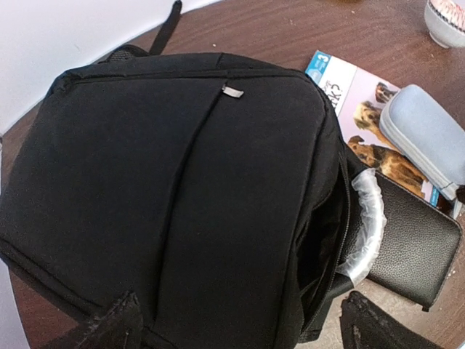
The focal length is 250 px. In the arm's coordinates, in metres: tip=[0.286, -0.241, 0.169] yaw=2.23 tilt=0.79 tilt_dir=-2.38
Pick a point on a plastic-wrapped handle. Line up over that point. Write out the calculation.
Plastic-wrapped handle: pixel (356, 268)
Where the gripper would land: (249, 297)
Error right in the picture ≈ 0.083 m
Error up in the picture ≈ 0.013 m
Picture right, in the arm's axes = (cos(yaw), sin(yaw)) = (cos(2.23), sin(2.23)) = (-0.612, 0.790)
Picture up, in the arm's axes = (-sin(yaw), cos(yaw)) = (-0.790, -0.612)
Move = error right × picture right + error up × picture up = 0.083 × (-0.612, 0.790) + 0.013 × (-0.790, -0.612) = (-0.061, 0.058) m
Target = tip + move = (0.286, -0.241) + (-0.061, 0.058) = (0.225, -0.183) m
Distance to move = √((-0.061)² + 0.058²) = 0.084 m
Lined up before the move (within 0.02 m)? 0.084 ≥ 0.02, so no
